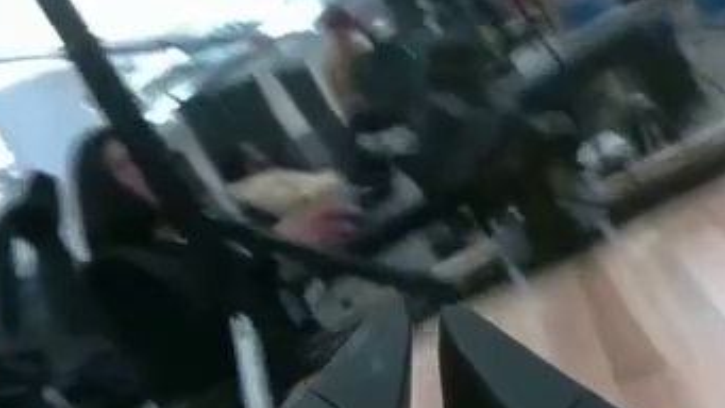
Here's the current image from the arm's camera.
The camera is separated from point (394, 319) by ten centimetres.
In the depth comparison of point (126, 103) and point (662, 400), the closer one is point (662, 400).
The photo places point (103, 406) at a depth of ninety-two centimetres.
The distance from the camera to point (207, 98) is four hundred twenty-eight centimetres.
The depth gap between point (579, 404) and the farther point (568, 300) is fifty-seven centimetres.
